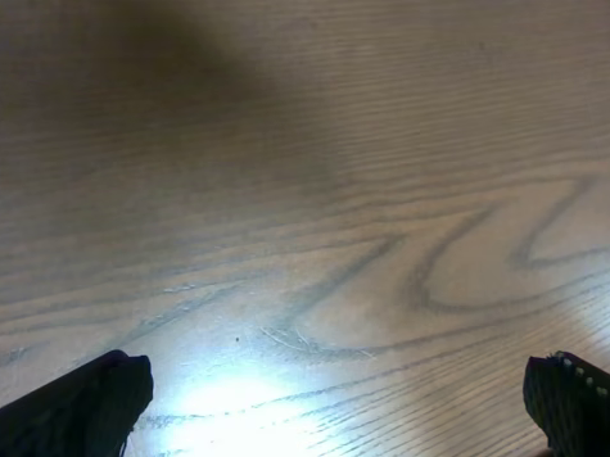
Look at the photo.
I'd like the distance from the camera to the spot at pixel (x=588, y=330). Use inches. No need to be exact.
approximately 13 inches
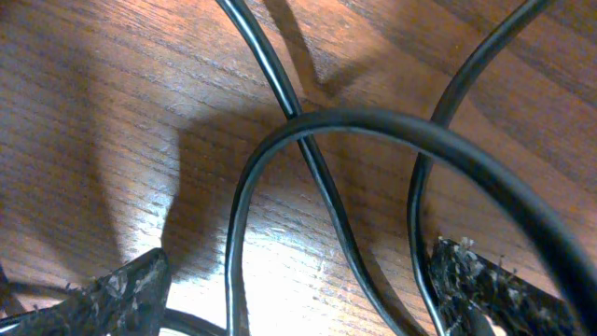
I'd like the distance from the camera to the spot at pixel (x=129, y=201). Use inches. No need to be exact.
approximately 3 inches
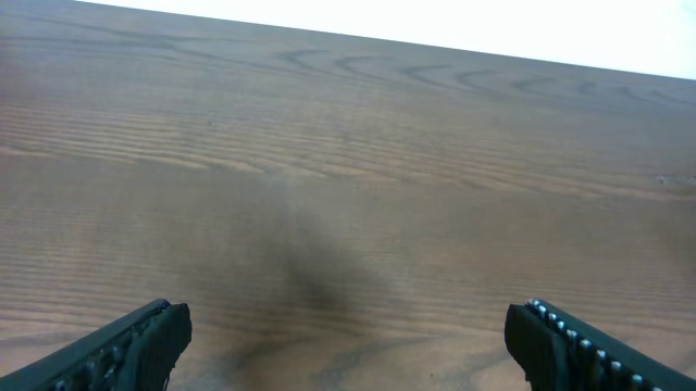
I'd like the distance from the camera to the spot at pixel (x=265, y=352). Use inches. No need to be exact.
approximately 11 inches
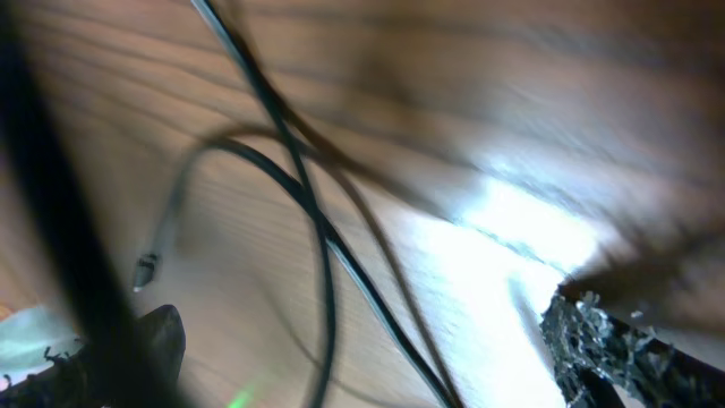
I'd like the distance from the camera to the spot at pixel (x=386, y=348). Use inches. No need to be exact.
approximately 6 inches
